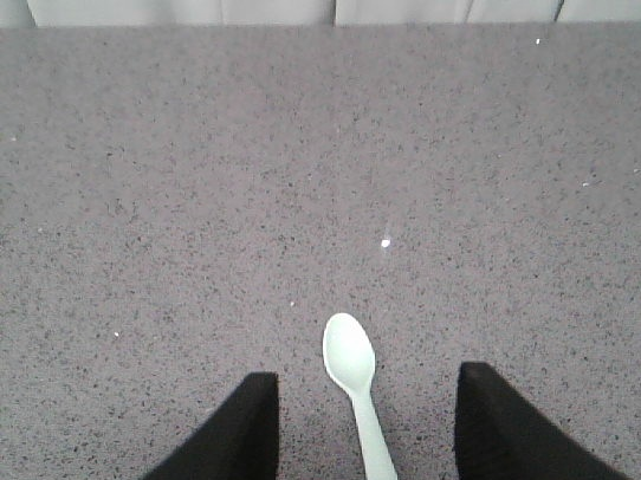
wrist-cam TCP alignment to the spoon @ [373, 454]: 0.01 meters right / 0.16 meters down
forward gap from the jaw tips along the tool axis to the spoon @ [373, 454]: 0.17 meters
